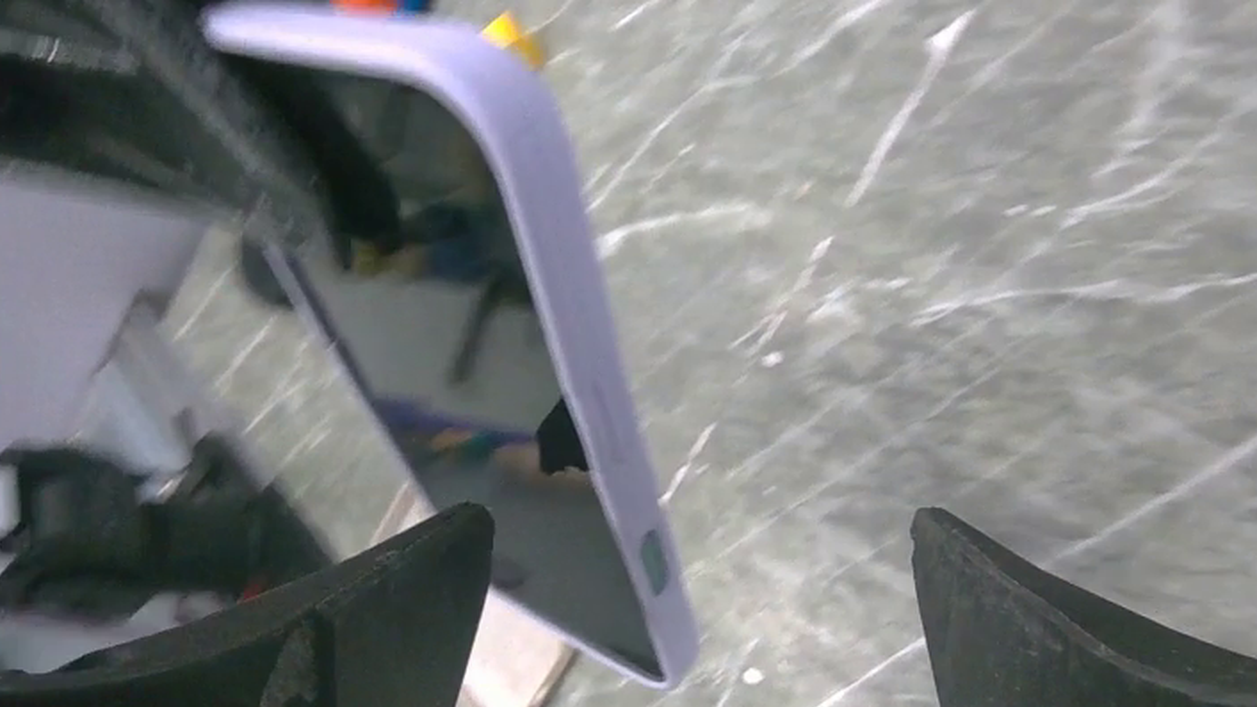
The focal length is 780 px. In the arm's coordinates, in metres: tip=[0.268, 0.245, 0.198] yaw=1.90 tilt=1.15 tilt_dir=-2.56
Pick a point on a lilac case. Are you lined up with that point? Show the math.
Lilac case: at (433, 54)
Going straight down, the gripper lands at: (698, 520)
Error right in the image: about 0.010 m (measured in the arm's xy plane; from this camera angle, the point appears left of the landing spot)
Error up in the image: about 0.048 m
Image right, in the arm's axes = (cos(yaw), sin(yaw)) = (cos(1.90), sin(1.90)) = (-0.323, 0.946)
Image up, in the arm's axes = (-sin(yaw), cos(yaw)) = (-0.946, -0.323)
Move = error right * image right + error up * image up = 0.010 * (-0.323, 0.946) + 0.048 * (-0.946, -0.323) = (-0.049, -0.006) m
Goal = tip + move = (0.268, 0.245) + (-0.049, -0.006) = (0.219, 0.239) m
Distance to move = sqrt((-0.049)^2 + (-0.006)^2) = 0.049 m
Lined up (within 0.02 m)? 0.049 >= 0.02, so no
